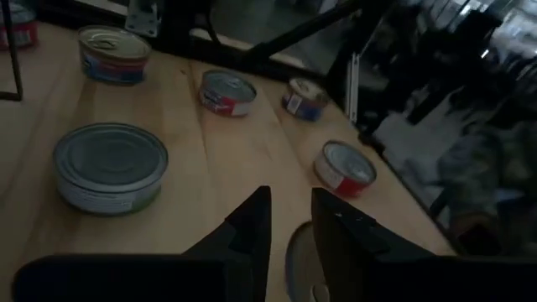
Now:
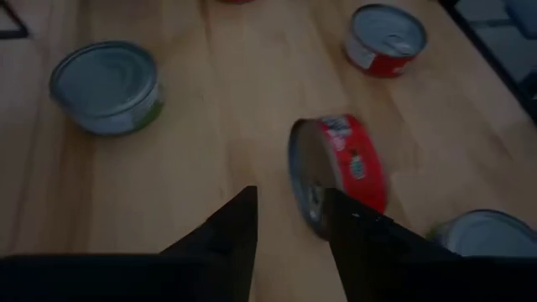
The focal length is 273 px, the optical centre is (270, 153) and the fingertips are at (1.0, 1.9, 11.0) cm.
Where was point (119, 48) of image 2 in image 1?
[136, 133]
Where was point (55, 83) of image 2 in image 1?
[61, 146]
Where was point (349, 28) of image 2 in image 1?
[322, 154]
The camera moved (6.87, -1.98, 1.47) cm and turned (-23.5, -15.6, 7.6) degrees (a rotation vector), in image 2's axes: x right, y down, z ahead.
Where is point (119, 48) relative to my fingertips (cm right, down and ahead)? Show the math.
Match in image 1: (136, 133)
Lens distortion: small
With the camera's turn undone = (136, 133) rotated by (23.5, 15.6, -7.6) degrees = (202, 32)
Disparity in x = 202 - 119 = 83 px
Pixels from centre = 202 - 270 = -68 px
Depth = (focal length · move right - pixels from centre · move ahead) / disparity = (273 · 6.87 - (-68) · 1.47) / 83 = (1875.51 - (-99.96)) / 83 = 1975.47 / 83 = 23.8 cm
Right of the camera ≈ -13.3 cm
Down from the camera ≈ -9.3 cm
From the fingertips = (right, down, depth) - fingertips = (-13.3, -9.3, 23.8) - (1.0, 1.9, 11.0) = (-14.3, -11.2, 12.8) cm
If I closed now, would that point be between the fingertips? no
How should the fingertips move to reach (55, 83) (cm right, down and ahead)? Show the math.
Match in image 1: (61, 146)
Lens distortion: small
With the camera's turn undone = (61, 146) rotated by (23.5, 15.6, -7.6) degrees = (145, 58)
Disparity in x = 145 - 55 = 90 px
Pixels from centre = 145 - 270 = -125 px
Depth = (focal length · move right - pixels from centre · move ahead) / disparity = (273 · 6.87 - (-125) · 1.47) / 90 = (1875.51 - (-183.75)) / 90 = 2059.26 / 90 = 22.9 cm
Right of the camera ≈ -18.3 cm
Down from the camera ≈ -6.0 cm
From the fingertips = (right, down, depth) - fingertips = (-18.3, -6.0, 22.9) - (1.0, 1.9, 11.0) = (-19.3, -7.9, 11.9) cm
If I closed now, would that point be between the fingertips? no
